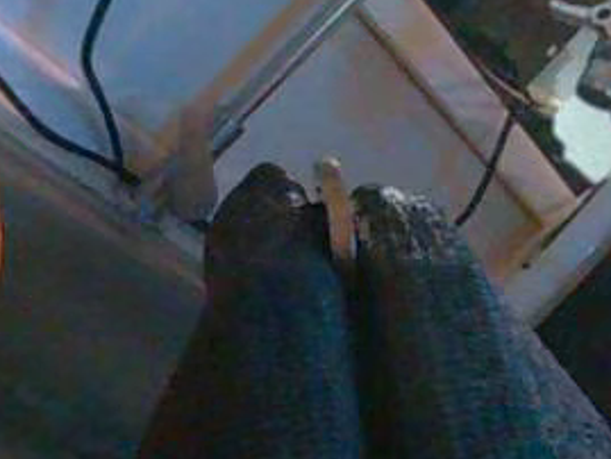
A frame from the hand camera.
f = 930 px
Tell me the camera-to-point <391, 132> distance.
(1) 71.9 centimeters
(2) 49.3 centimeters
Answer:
1
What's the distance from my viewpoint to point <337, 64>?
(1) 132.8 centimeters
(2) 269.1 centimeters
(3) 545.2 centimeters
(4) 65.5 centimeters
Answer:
4
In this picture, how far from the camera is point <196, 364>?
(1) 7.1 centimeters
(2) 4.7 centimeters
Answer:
1
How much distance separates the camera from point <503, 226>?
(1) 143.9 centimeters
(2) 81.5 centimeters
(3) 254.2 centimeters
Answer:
2
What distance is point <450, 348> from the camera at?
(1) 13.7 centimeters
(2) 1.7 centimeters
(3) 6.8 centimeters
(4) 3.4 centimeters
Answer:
3
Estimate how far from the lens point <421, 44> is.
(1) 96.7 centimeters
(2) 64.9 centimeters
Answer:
2
